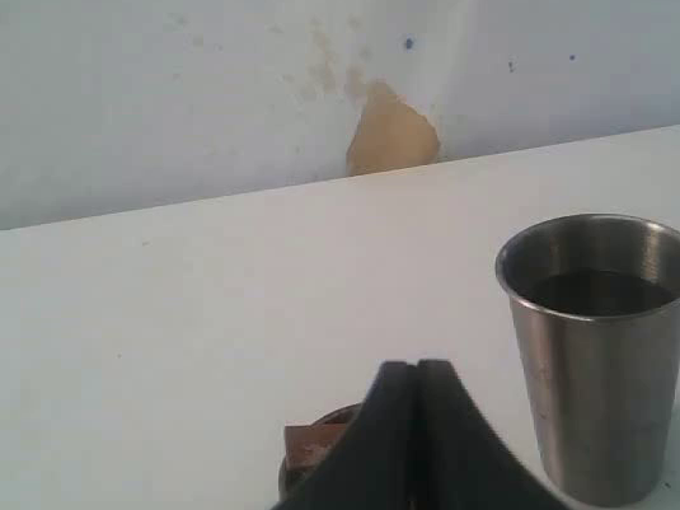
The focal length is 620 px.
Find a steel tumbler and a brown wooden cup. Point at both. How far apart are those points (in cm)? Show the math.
Steel tumbler: pixel (601, 352), depth: about 24.5 cm
Brown wooden cup: pixel (310, 452), depth: about 25.6 cm
Difference in the image plane: about 12.3 cm
Depth difference = 25.6 - 24.5 = 1.1 cm
Straight-line distance = sqrt(difference in the image plane^2 + depth difference^2) = sqrt(12.3^2 + 1.1^2) = 12.3 cm
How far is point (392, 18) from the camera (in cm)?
67.2
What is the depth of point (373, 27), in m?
0.67
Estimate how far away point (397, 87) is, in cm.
70.9
